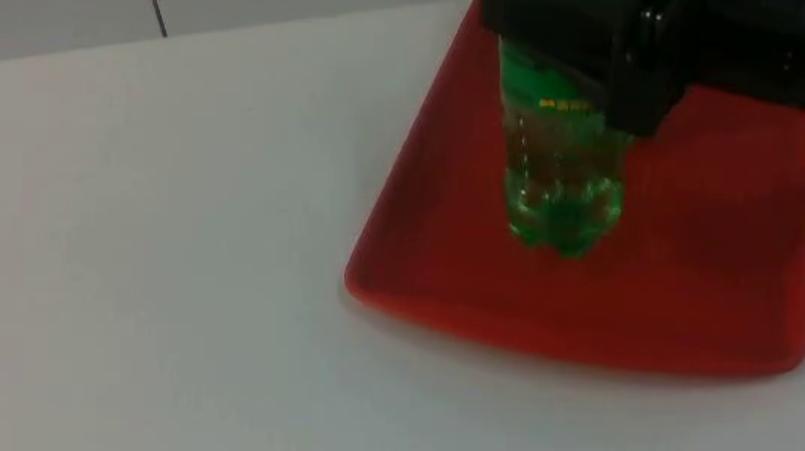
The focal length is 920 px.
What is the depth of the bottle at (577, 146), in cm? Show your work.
True span: about 6.1 cm
Edges: (506, 149), (630, 144)
Span in pixels = sqrt((630 - 506)^2 + (149 - 144)^2) = 124 px
Depth = focal length * true span / span in pixels = 920 * 6.1 / 124 = 45.3 cm
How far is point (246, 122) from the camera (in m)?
0.647
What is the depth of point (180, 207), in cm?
59.1
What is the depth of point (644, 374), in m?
0.492
